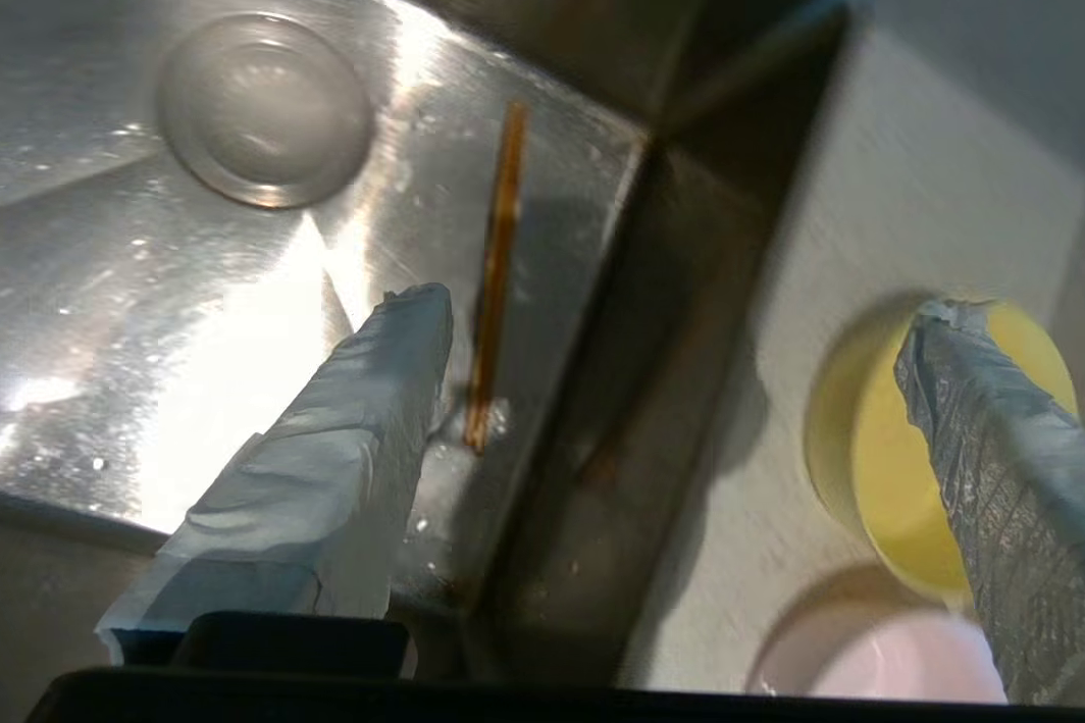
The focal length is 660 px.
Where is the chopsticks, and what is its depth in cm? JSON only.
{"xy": [499, 264], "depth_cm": 46.0}
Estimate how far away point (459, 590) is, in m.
0.447
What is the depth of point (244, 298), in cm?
41.0
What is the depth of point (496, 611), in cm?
42.2
